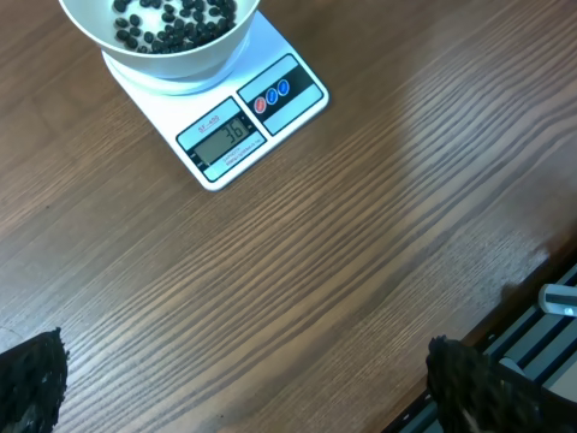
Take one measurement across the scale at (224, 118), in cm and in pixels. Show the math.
Actual size ≈ 15.0 cm
Edges: (155, 127), (275, 30)
Size in pixels = √((275 − 155)² + (127 − 30)²) = 154 px
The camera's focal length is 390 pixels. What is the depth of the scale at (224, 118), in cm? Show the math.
Distance from the camera = focal length × actual size ÷ size in pixels = 390 × 15.0 ÷ 154 = 38.0 cm
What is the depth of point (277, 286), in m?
0.36
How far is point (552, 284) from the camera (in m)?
0.35
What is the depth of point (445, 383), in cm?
9.3
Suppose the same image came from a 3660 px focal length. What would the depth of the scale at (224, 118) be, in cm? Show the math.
Distance from the camera = focal length × actual size ÷ size in pixels = 3660 × 15.0 ÷ 154 = 356.5 cm
